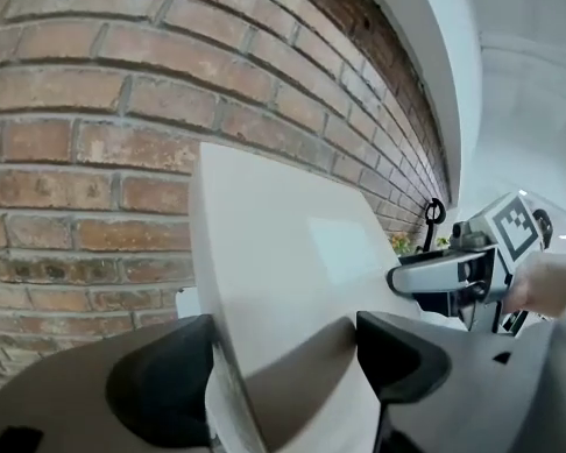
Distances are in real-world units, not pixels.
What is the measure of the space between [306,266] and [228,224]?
5.0cm

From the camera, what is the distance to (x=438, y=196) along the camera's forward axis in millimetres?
1229

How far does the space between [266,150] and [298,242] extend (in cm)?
21.1

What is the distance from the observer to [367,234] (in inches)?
5.68

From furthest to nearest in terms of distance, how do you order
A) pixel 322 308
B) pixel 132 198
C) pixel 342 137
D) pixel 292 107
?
pixel 342 137
pixel 292 107
pixel 132 198
pixel 322 308

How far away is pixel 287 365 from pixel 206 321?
0.042 meters

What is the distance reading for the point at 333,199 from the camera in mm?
137

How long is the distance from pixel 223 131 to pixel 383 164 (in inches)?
18.84

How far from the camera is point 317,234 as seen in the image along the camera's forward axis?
0.113 meters

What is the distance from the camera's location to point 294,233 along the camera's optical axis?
104 mm

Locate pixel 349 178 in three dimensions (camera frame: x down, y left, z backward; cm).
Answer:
(-12.0, -16.6, -41.4)

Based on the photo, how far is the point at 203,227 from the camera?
8.9 centimetres

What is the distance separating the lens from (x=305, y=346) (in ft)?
0.246

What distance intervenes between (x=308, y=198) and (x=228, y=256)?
0.069 m

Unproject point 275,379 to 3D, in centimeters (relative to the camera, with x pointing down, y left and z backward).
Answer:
(6.5, 0.3, -6.0)

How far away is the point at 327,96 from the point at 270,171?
0.281 meters

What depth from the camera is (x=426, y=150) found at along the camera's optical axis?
0.672m

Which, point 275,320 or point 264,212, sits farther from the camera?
point 264,212

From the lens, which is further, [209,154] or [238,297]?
[209,154]

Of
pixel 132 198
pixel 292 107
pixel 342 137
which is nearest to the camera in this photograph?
pixel 132 198

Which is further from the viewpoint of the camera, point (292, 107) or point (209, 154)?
point (292, 107)

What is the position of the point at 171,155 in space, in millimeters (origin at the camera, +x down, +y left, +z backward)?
(-91, 141, -193)

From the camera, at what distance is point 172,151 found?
192mm
